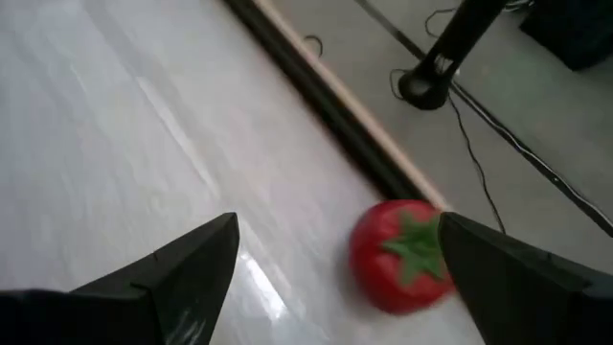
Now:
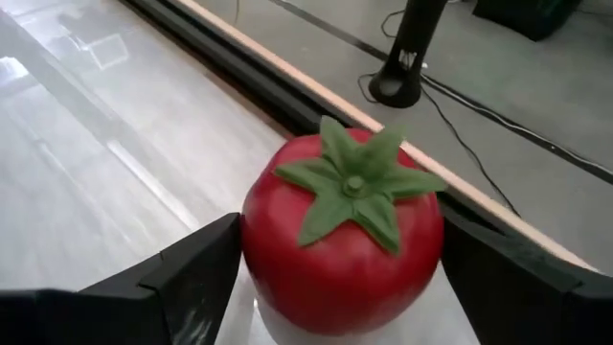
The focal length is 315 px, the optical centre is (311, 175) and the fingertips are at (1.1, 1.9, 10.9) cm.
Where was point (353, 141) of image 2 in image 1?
[418, 221]
